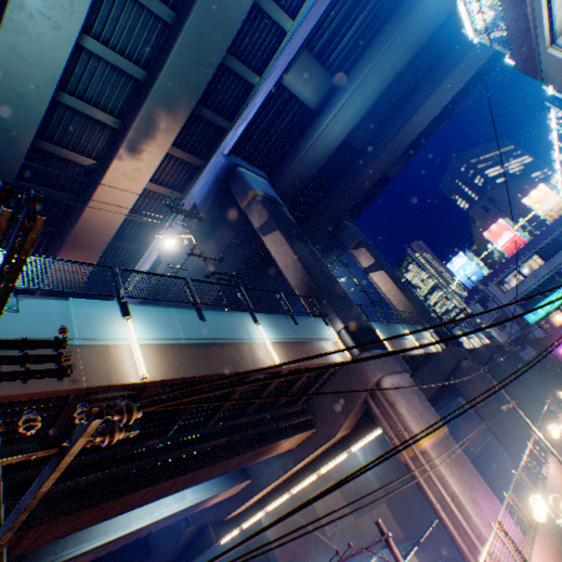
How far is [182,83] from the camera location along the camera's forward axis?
17.1 meters

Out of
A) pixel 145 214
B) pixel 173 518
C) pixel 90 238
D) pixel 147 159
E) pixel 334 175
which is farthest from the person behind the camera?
pixel 334 175

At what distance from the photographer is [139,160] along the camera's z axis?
62.5 ft

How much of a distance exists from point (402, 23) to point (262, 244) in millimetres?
19883

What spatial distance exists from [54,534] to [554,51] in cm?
1908

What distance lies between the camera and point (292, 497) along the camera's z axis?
96.0ft

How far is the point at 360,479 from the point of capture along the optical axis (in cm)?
2553

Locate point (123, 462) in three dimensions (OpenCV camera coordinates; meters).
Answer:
(-4.58, 5.36, 10.56)

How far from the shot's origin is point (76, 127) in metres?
18.1

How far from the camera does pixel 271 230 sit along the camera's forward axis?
21236mm

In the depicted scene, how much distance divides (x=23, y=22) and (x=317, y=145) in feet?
56.3

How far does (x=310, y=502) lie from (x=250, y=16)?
829 inches

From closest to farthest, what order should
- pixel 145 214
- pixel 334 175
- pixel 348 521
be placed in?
pixel 145 214, pixel 348 521, pixel 334 175

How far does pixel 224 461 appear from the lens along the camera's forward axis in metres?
12.9

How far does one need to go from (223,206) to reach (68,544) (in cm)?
1958

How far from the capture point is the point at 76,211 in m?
20.8

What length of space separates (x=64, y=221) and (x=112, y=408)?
16272 millimetres

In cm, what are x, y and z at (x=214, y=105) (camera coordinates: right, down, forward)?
(-375, -1016, 2025)

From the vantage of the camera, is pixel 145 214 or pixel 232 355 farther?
pixel 145 214

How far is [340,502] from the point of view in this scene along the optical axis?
26337 mm

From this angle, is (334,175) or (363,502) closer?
(363,502)

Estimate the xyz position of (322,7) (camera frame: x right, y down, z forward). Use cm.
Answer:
(248, -1608, 2010)
